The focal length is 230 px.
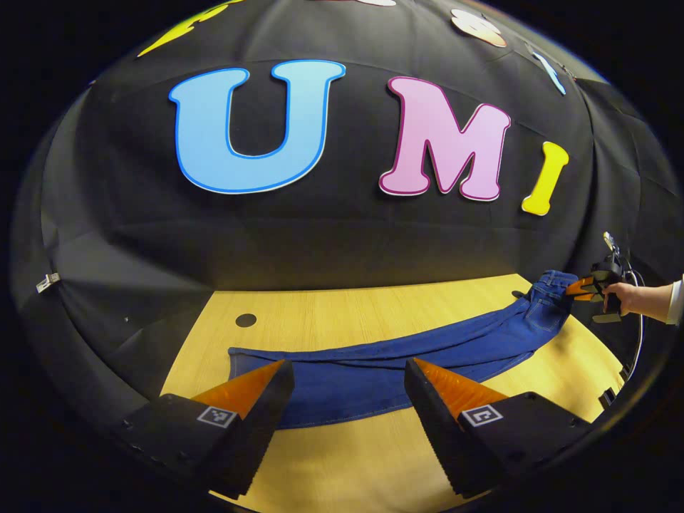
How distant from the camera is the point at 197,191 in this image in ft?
1.235

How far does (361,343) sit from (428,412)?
39.2 centimetres

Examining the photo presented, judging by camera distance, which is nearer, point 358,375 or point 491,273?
point 358,375

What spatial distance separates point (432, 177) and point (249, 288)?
0.554 meters

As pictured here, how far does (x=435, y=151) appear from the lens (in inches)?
15.40

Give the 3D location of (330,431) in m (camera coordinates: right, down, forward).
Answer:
(-0.022, 0.312, 0.258)

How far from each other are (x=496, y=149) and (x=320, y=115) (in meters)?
0.402

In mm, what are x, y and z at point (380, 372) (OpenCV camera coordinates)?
(73, 251, 379)

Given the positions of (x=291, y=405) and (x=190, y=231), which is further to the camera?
(x=190, y=231)

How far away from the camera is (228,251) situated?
1.601ft

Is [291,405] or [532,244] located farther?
[532,244]

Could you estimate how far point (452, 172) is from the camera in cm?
42.2

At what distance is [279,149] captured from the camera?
1.154 ft

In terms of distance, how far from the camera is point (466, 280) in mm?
674

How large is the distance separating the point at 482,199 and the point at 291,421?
25.98 inches

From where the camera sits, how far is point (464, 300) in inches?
23.46

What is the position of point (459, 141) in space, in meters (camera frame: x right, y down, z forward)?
(0.243, -0.277, 0.376)

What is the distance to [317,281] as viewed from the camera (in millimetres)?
588

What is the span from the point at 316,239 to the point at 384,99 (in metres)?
0.363

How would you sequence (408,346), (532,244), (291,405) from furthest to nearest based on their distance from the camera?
(532,244) > (408,346) > (291,405)

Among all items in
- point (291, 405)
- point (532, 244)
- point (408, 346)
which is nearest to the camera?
point (291, 405)

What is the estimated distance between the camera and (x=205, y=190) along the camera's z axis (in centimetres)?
37.9

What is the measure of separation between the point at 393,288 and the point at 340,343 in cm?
26.7
